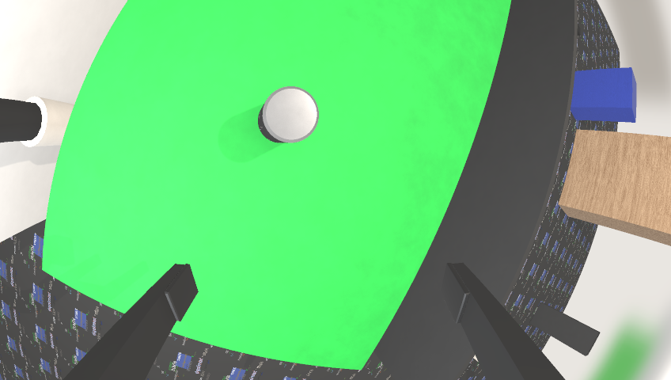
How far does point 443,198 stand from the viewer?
0.583 m

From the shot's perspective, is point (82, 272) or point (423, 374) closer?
point (82, 272)

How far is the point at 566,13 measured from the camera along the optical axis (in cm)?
48.8

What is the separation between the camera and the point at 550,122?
1.654 feet

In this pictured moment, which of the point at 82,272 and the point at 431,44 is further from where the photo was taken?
the point at 431,44

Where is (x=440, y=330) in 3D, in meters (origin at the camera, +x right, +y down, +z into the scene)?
(0.250, 0.335, 0.576)

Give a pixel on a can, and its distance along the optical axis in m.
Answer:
(288, 115), 0.340 m

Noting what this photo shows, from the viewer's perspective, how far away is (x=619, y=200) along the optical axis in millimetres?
1536

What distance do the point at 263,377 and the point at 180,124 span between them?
1600 millimetres

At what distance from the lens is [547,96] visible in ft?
1.719

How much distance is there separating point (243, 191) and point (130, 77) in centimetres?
28.0

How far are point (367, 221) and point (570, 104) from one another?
1.834ft

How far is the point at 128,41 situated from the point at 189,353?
5.009 feet

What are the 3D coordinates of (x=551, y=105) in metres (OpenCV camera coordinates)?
(0.521, -0.203, 0.508)

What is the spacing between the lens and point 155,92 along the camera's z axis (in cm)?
36.5

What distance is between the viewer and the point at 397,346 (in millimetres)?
667

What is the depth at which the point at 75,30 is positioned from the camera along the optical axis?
13.01 inches
